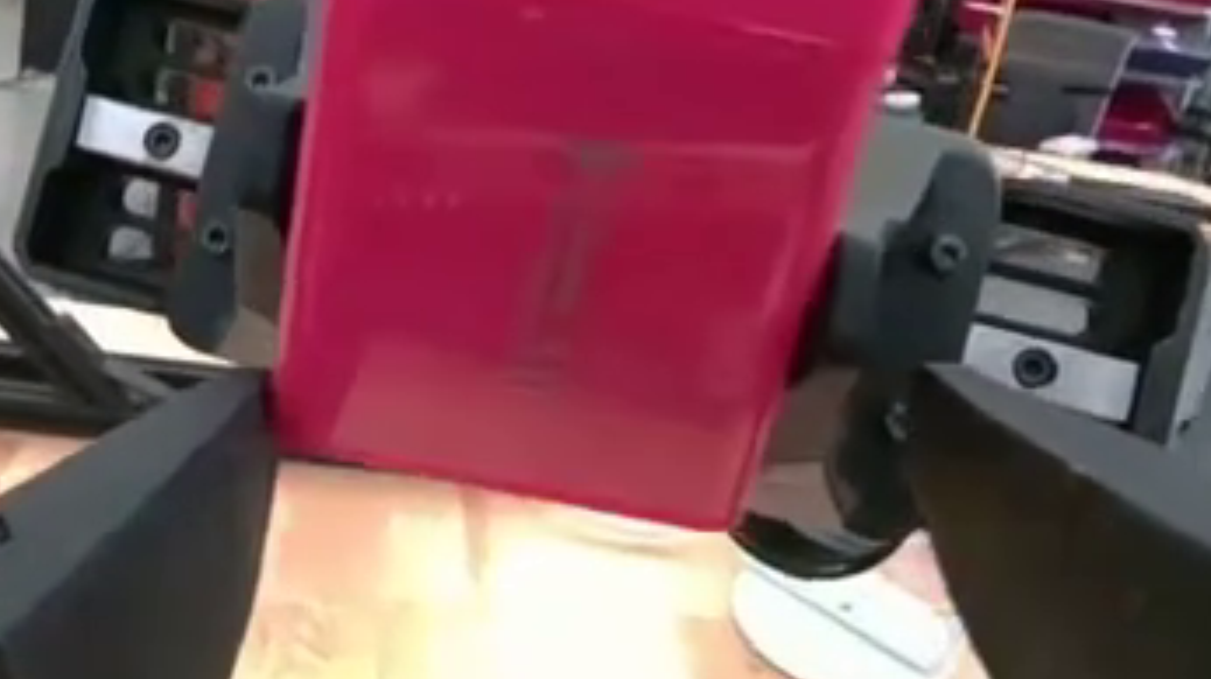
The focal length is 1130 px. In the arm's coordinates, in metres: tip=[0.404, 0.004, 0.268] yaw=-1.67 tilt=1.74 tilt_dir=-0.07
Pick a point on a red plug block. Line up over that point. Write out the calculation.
Red plug block: at (610, 19)
Going straight down, the gripper lands: below the image
Error right in the image ≈ -0.006 m
Error up in the image ≈ -0.016 m (as if seen from straight overhead; perspective puts the point's pixel above the landing spot)
Image right, in the arm's axes = (cos(yaw), sin(yaw)) = (cos(-1.67), sin(-1.67)) = (-0.099, -0.995)
Image up, in the arm's axes = (-sin(yaw), cos(yaw)) = (0.995, -0.099)
Move = error right × image right + error up × image up = -0.006 × (-0.099, -0.995) + (-0.016) × (0.995, -0.099) = (-0.015, 0.008) m
New position = tip + move = (0.404, 0.004) + (-0.015, 0.008) = (0.389, 0.012) m
Length of the move = √((-0.015)² + 0.008²) = 0.017 m
Already lined up (within 0.02 m)? 0.017 < 0.02, so yes
